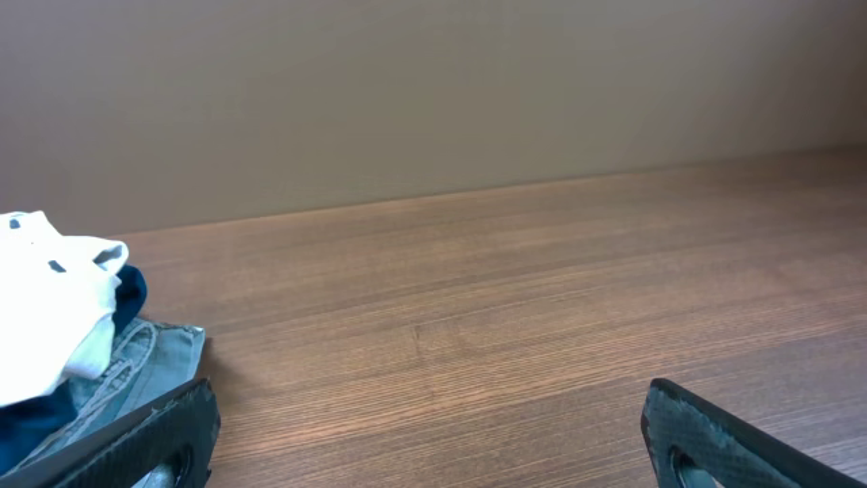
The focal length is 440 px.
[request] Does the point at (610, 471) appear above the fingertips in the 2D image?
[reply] no
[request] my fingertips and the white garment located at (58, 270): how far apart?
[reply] 10.3 inches
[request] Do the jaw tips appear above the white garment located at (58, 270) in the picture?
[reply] no
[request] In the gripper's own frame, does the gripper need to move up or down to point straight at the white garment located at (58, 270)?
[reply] down
